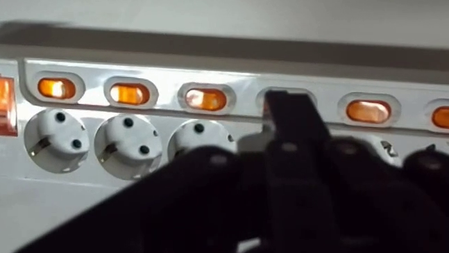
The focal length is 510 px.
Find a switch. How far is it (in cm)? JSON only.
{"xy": [368, 110], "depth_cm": 25.7}
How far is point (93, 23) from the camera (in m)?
0.304
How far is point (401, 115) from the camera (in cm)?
25.6
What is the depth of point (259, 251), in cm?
9.4
